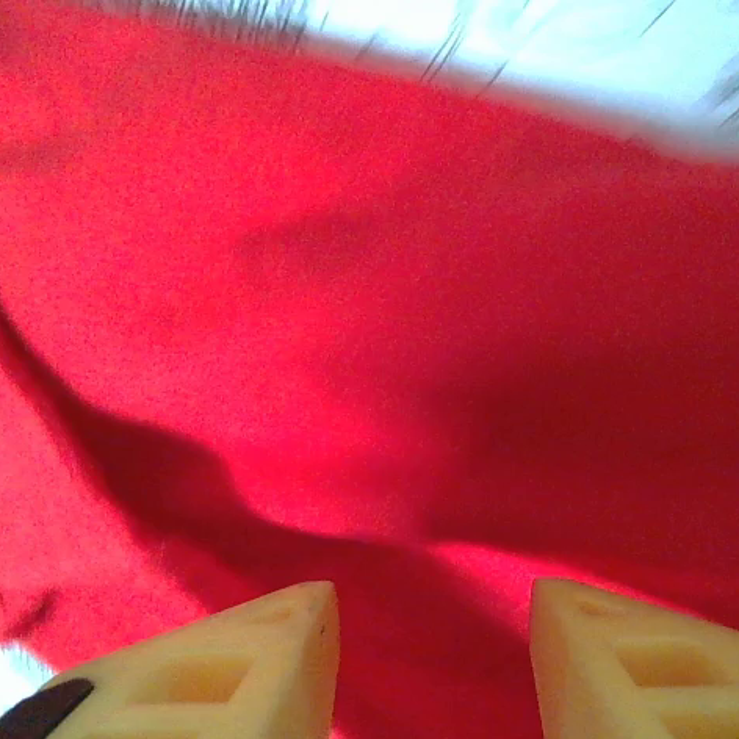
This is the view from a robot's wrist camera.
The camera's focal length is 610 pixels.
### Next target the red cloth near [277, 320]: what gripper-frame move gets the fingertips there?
left: 28 mm / up: 34 mm / forward: 35 mm

